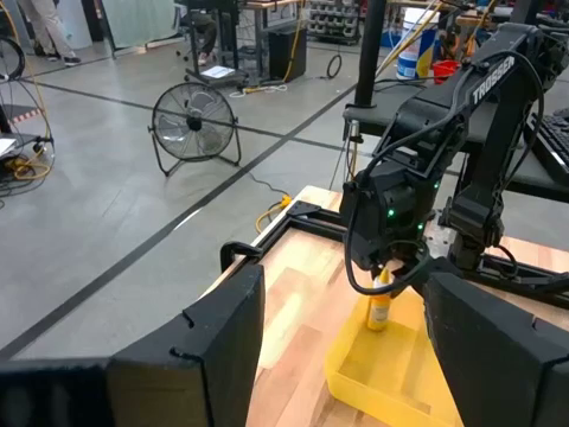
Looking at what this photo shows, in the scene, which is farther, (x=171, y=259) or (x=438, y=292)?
(x=171, y=259)

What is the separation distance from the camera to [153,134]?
2.764m

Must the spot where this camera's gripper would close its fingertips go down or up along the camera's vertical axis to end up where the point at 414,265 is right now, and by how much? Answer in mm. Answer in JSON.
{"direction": "down", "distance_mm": 47}

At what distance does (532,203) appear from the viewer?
8.048 ft

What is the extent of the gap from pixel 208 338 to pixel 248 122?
371.5 cm

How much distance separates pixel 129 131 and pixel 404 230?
3481mm

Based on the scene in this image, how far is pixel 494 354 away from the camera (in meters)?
0.070

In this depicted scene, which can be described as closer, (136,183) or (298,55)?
(136,183)

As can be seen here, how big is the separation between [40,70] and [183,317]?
6.054m

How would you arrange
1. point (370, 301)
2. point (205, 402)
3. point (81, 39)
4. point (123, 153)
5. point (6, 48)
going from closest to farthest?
point (205, 402) < point (370, 301) < point (123, 153) < point (6, 48) < point (81, 39)

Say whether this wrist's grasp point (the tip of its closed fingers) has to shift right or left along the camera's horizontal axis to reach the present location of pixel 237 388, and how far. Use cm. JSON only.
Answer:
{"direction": "left", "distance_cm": 2.8}

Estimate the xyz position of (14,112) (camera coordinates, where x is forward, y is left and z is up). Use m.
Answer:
(3.672, 2.447, 0.923)

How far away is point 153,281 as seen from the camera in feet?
6.349

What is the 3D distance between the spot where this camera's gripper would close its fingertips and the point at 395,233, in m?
0.340

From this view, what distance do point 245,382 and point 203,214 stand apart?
238.9 centimetres

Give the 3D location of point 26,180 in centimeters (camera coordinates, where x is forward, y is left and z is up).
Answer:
(279.7, 178.8, 22.7)

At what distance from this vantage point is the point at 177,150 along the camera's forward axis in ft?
9.317

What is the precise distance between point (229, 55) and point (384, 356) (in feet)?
14.949

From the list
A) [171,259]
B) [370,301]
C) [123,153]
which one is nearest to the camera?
[370,301]

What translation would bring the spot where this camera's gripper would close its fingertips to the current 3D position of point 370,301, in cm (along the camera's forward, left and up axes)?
(48.7, -11.7, -11.9)

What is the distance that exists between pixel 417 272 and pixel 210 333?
0.449 metres

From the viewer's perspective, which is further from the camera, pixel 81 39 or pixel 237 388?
pixel 81 39

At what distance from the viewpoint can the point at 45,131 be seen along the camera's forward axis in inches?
136.10

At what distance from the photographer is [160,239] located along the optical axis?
222.8 centimetres

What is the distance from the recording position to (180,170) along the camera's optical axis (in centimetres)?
290.9

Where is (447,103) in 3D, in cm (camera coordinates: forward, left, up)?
(40.7, -17.8, 12.0)

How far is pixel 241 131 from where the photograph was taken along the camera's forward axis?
3.503m
